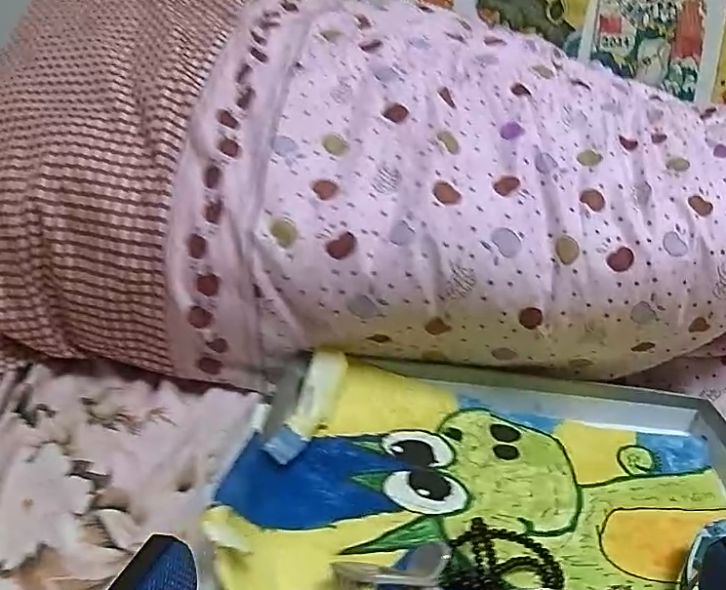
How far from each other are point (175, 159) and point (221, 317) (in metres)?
0.118

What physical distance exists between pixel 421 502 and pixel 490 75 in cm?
34.0

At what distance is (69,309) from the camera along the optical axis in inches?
16.83

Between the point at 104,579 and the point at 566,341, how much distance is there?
34.0cm

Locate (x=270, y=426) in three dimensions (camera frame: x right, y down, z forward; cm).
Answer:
(-6.1, 8.4, 38.0)

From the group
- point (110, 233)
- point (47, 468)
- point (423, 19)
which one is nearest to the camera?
point (47, 468)

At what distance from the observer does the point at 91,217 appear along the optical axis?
39.9cm

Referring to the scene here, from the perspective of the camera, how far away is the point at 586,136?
434 millimetres

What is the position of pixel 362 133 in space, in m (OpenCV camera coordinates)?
(-0.002, -0.121, 0.437)

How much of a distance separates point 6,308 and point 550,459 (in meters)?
0.437

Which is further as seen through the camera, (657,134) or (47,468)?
(657,134)

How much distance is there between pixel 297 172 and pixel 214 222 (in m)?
0.067

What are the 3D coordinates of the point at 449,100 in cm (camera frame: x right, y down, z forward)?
(6.3, -15.2, 44.6)

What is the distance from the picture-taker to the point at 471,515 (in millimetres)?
352

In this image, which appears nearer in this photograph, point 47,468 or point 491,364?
point 47,468

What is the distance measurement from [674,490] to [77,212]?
483 millimetres

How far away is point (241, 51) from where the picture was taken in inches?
17.89

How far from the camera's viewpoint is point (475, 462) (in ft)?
1.323

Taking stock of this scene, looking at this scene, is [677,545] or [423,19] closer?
[677,545]

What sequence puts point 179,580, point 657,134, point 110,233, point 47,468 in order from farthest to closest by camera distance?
point 657,134, point 110,233, point 47,468, point 179,580

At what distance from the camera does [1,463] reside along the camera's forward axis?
34.0 cm

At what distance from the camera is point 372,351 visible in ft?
1.481

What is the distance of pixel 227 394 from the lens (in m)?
0.451
